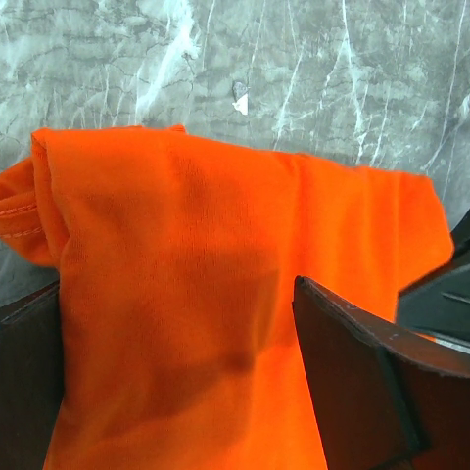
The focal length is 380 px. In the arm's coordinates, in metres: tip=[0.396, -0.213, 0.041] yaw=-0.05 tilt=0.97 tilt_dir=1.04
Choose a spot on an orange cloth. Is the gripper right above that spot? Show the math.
Orange cloth: at (177, 235)
Going straight down, the gripper lands at: (188, 283)
Gap right in the image: about -0.009 m
Gap up in the image: about 0.020 m
Image right, in the arm's axes = (cos(yaw), sin(yaw)) = (cos(-0.05), sin(-0.05)) = (0.999, -0.050)
Image up, in the arm's axes = (-sin(yaw), cos(yaw)) = (0.050, 0.999)
Move = gap right * image right + gap up * image up = -0.009 * (0.999, -0.050) + 0.020 * (0.050, 0.999) = (-0.008, 0.020) m
Goal = tip + move = (0.396, -0.213) + (-0.008, 0.020) = (0.388, -0.193) m
Length of the move = sqrt((-0.008)^2 + 0.020^2) = 0.022 m
Lined up (within 0.02 m)? 0.022 >= 0.02, so no
